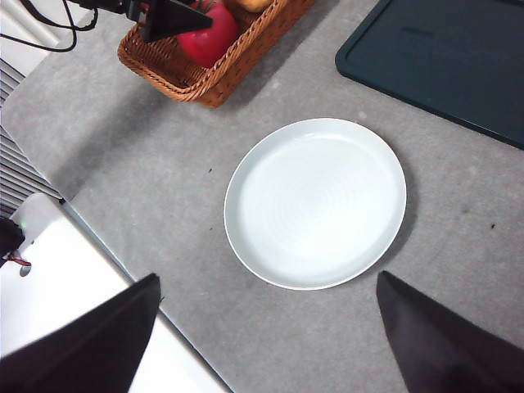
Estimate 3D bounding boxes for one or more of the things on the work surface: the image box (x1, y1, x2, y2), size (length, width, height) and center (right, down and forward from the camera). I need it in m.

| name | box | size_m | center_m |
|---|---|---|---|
| white plate | [224, 119, 406, 290] | [0.179, 0.179, 0.015] | [0.049, 0.004, 0.379] |

